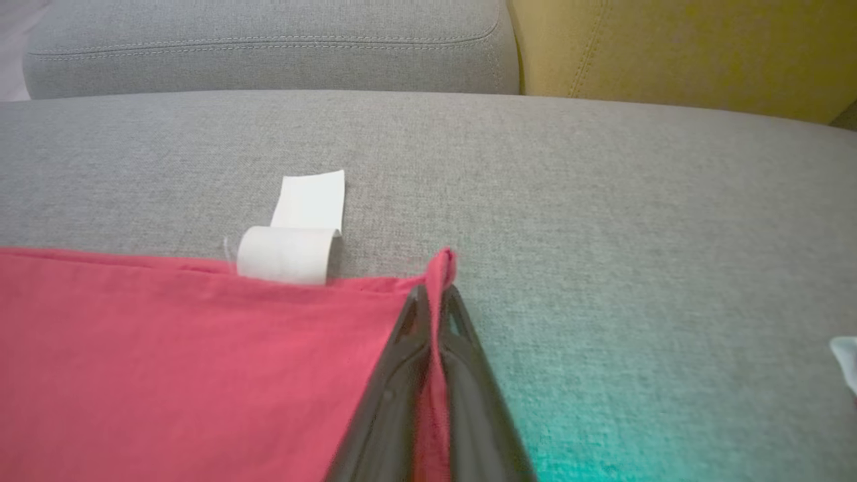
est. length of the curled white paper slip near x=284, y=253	3 centimetres.
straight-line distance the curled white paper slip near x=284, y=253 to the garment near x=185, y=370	4 centimetres.
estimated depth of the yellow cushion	25 centimetres.
